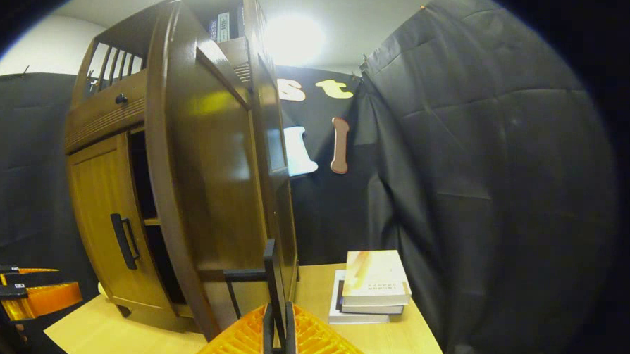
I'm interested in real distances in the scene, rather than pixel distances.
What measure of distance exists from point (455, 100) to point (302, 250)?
98.6 cm

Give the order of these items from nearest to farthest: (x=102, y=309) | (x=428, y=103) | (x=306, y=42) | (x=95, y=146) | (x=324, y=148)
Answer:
1. (x=95, y=146)
2. (x=102, y=309)
3. (x=428, y=103)
4. (x=324, y=148)
5. (x=306, y=42)

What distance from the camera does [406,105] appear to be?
1.027 meters

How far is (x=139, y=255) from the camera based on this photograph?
14.10 inches

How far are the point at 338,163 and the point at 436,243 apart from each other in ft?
2.175

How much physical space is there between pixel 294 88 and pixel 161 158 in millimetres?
1304

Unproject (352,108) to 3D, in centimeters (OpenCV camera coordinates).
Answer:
(25.0, -50.4, 137.6)

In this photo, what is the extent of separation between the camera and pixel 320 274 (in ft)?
2.678

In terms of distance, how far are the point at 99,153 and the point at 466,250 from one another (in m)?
1.155

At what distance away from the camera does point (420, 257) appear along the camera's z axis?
3.312 feet

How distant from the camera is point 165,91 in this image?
0.078 metres

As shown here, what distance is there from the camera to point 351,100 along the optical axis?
1393 mm

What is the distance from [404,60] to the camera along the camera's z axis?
3.098 feet

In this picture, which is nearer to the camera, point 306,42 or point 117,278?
point 117,278

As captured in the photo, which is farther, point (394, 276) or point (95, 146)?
point (394, 276)

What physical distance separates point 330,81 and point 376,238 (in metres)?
1.202

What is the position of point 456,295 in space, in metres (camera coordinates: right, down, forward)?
(0.600, 0.489, 0.655)

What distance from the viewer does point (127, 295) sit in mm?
369

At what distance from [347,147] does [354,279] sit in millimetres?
881

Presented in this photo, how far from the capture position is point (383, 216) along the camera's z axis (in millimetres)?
1233

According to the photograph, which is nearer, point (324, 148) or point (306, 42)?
point (324, 148)

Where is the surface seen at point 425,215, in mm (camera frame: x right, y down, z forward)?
(541, 185, 989)

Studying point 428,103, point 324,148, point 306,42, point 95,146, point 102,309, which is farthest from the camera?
point 306,42
